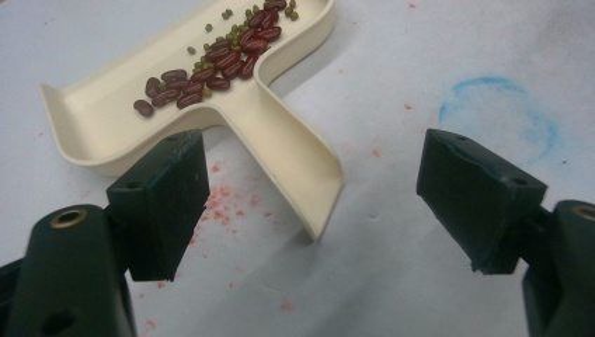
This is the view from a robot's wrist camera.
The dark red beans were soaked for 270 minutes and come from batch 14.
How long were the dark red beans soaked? They were soaked for 270 minutes.
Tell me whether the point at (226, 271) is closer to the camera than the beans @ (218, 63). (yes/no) yes
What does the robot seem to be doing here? It seems to be getting ready to grasp the spouted tray of beans, perhaps to pour or move it.
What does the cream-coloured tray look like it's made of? Plastic, by the look of it.
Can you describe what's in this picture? A cream-coloured tray with a spout holds dark red beans and small green beans on a whitish surface with red specks and a blue ring mark, with two dark gripper jaws in the foreground.
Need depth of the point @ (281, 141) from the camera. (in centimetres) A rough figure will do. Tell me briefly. Somewhere near 15 cm.
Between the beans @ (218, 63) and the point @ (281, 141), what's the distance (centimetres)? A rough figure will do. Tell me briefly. My estimate is 7 cm.
